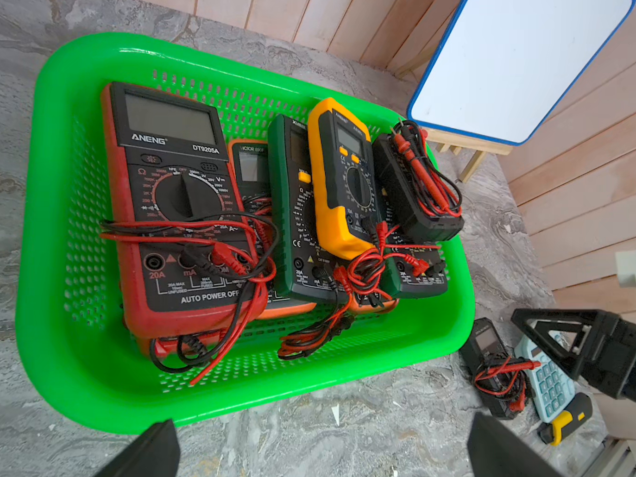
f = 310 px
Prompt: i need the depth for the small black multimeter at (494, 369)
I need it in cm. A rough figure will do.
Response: 39 centimetres

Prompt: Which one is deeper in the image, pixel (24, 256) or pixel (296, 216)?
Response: pixel (296, 216)

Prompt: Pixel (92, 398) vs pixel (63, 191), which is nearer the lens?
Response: pixel (92, 398)

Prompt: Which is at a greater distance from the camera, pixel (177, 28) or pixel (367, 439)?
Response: pixel (177, 28)

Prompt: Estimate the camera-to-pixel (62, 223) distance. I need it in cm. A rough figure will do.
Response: 19 centimetres

